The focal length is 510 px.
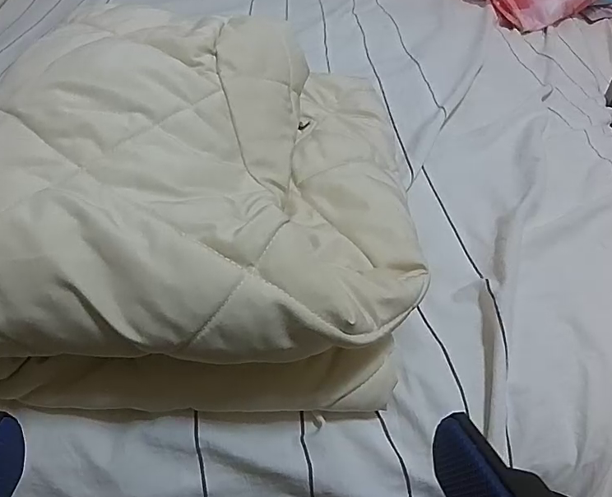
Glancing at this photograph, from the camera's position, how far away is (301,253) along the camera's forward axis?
20.7 cm

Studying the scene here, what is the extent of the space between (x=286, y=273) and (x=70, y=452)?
0.498 ft

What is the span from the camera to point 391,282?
0.23m

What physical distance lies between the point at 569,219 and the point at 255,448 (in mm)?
311

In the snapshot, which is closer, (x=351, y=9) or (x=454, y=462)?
(x=454, y=462)

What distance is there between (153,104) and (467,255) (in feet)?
0.77

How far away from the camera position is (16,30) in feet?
2.16

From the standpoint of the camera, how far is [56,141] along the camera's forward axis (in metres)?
0.23

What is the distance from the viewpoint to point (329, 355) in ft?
0.80

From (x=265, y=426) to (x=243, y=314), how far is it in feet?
0.28

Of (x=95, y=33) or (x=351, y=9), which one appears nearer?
(x=95, y=33)

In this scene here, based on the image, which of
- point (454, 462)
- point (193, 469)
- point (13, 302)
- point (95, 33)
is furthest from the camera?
point (95, 33)

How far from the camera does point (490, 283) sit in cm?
31.6

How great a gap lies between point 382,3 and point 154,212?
2.271ft

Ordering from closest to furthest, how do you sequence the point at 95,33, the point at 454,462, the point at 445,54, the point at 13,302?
the point at 454,462
the point at 13,302
the point at 95,33
the point at 445,54

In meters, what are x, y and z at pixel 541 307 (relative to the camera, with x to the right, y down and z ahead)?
(0.158, 0.036, 0.309)

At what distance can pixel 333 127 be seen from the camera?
34.3 cm

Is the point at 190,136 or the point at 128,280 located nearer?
the point at 128,280

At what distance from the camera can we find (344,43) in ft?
2.06

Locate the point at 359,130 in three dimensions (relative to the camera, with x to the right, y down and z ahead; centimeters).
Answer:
(4.0, -8.4, 35.5)

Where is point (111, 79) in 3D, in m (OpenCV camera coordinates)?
(-0.104, -0.095, 0.253)

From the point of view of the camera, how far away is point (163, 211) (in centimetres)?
20.6

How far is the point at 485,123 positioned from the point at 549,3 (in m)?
0.52
